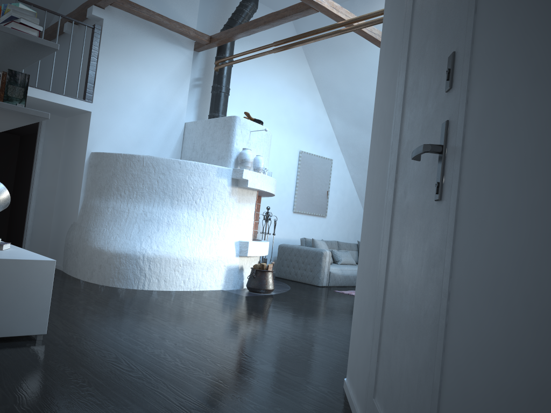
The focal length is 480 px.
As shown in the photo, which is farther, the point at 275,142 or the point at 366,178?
the point at 366,178

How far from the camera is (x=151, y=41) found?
6763 millimetres

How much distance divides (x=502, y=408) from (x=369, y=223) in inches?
68.9

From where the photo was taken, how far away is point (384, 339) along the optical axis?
183 centimetres

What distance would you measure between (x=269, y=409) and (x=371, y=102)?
24.2 feet

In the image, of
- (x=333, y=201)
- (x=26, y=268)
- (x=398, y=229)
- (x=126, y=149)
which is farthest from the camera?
(x=333, y=201)

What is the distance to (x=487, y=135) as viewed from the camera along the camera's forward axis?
996mm

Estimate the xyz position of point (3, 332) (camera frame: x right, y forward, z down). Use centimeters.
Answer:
(-163, 286, 76)

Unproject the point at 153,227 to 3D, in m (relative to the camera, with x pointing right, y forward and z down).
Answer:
(-1.46, 5.73, 0.26)

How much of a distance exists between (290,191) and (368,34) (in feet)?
11.8

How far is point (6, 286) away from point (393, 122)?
242cm

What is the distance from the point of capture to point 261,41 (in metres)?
8.40

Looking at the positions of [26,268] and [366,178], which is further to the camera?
[366,178]

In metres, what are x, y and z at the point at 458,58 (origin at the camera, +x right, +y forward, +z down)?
(0.48, 1.25, -0.39)

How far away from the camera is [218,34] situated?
22.9 ft

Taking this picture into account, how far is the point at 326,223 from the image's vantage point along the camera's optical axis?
9.82 m

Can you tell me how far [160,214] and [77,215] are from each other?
1.19 metres

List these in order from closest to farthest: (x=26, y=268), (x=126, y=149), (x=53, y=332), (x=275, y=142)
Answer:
(x=26, y=268) < (x=53, y=332) < (x=126, y=149) < (x=275, y=142)

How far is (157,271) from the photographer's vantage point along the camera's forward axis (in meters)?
5.54

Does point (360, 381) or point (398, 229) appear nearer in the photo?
point (398, 229)

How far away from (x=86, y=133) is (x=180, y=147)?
139 centimetres

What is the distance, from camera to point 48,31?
7475 millimetres

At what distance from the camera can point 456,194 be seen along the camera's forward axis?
3.76 ft
